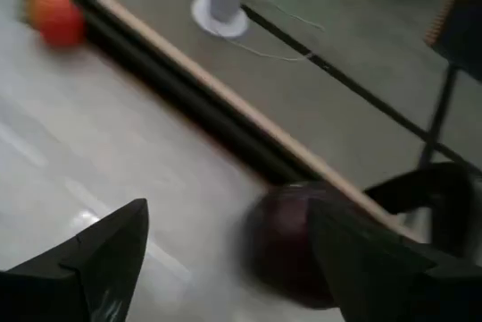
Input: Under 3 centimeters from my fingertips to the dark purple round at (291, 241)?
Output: nope
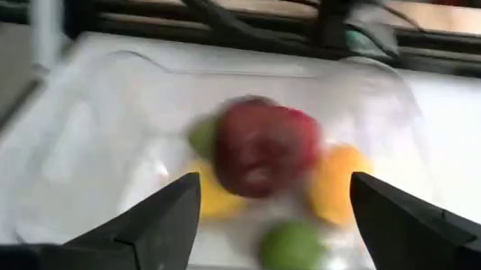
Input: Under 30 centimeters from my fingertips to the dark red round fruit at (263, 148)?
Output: yep
